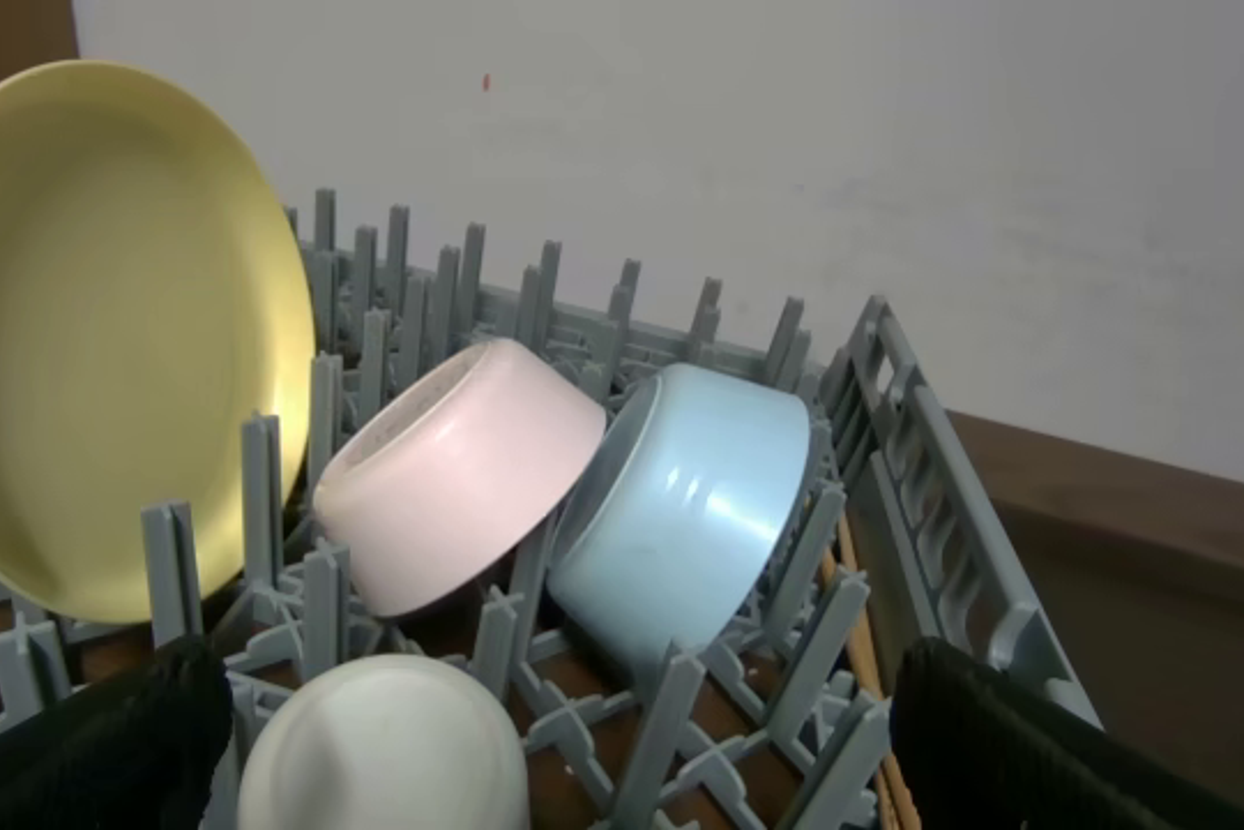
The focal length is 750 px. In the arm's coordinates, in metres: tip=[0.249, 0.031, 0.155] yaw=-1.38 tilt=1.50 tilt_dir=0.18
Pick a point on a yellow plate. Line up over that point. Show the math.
Yellow plate: at (88, 298)
Spot straight below the gripper: below the picture
Offset right in the picture ≈ -0.150 m
Offset up in the picture ≈ 0.169 m
Picture right, in the arm's axes = (cos(yaw), sin(yaw)) = (cos(-1.38), sin(-1.38)) = (0.190, -0.982)
Picture up, in the arm's axes = (-sin(yaw), cos(yaw)) = (0.982, 0.190)
Move = offset right * picture right + offset up * picture up = -0.150 * (0.190, -0.982) + 0.169 * (0.982, 0.190) = (0.137, 0.179) m
New position = tip + move = (0.249, 0.031) + (0.137, 0.179) = (0.386, 0.210) m
Length of the move = sqrt(0.137^2 + 0.179^2) = 0.225 m
Lined up already (within 0.02 m)? 0.225 >= 0.02, so no
